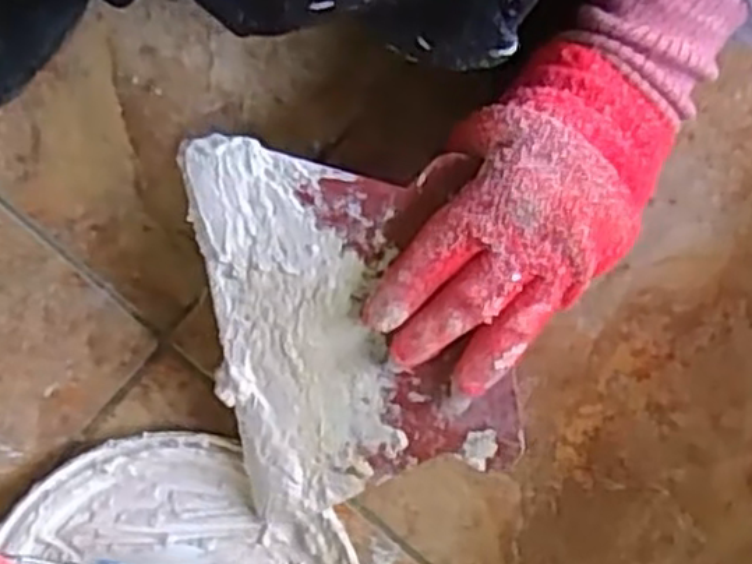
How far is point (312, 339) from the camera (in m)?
0.407
